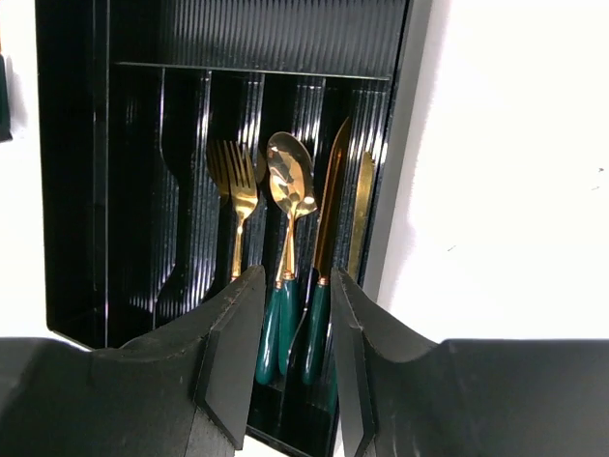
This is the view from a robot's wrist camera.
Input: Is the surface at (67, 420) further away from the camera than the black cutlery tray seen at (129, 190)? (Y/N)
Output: N
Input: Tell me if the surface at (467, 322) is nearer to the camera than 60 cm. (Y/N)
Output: Y
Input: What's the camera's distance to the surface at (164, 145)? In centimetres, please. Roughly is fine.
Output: 29 cm
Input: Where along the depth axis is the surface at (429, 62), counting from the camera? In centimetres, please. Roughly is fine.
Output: 23 cm
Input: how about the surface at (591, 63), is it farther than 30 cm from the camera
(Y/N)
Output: N
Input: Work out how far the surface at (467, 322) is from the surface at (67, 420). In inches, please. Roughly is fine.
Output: 10 in
